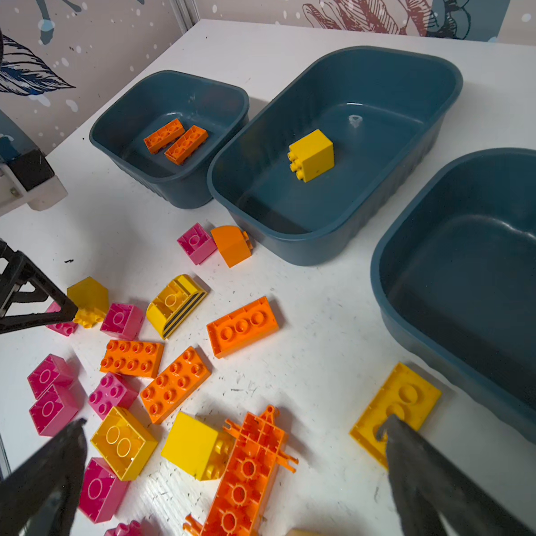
Q1. Which side of the magenta brick at (123, 320) would you tap to send it toward the middle of the picture, right or left?
A1. left

Q2. If the camera's view of one object were obstructed by the other after lining them up, which would be getting obstructed, the pink lego at (198, 244) or the yellow brick at (198, 447)?
A2. the pink lego

Q3. If the image centre were the origin and the x-axis pointed left, would the magenta brick at (123, 320)'s x value be positive or negative?
A3. positive

